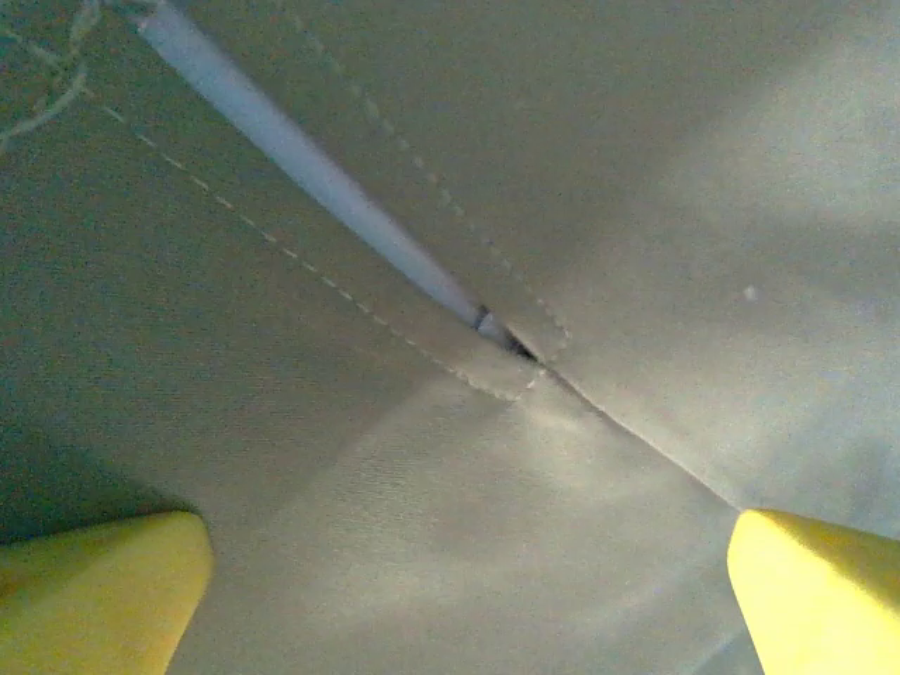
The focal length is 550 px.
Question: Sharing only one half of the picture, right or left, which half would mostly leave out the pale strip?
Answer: Right

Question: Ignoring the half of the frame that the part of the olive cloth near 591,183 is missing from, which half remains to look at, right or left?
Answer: Right

